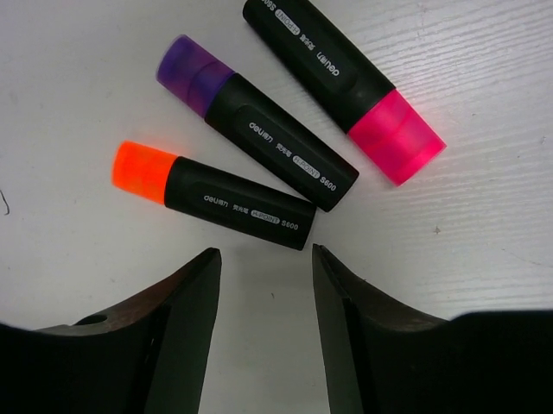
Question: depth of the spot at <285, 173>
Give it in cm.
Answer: It's about 15.5 cm away.

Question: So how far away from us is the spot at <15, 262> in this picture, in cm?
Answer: The depth is 21.9 cm.

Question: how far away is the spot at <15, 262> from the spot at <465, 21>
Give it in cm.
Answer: About 28.3 cm apart.

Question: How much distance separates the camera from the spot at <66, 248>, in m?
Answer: It's roughly 0.207 m from the lens.

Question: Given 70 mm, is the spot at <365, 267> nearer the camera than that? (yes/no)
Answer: no

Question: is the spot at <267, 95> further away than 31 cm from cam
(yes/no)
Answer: no

